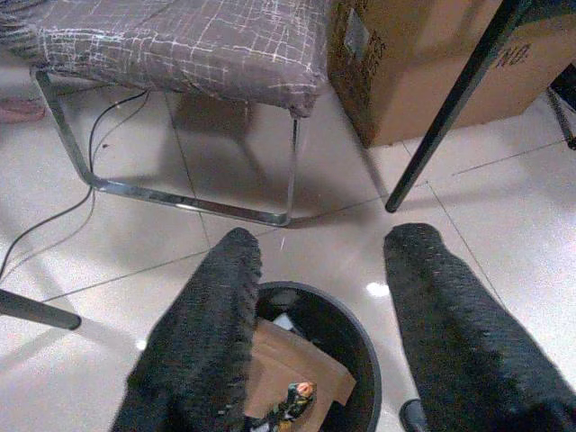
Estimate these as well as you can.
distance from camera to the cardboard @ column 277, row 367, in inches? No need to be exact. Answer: 23 in or so.
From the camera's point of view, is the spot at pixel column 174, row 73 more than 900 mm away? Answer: no
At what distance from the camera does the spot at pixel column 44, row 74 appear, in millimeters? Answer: Looks like 545 mm.
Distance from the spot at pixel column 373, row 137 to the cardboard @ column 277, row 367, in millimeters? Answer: Best guess: 582 mm.
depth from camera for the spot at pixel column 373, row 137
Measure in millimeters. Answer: Somewhere near 894 mm.
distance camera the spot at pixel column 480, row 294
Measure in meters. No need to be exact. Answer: 0.07 m, roughly.
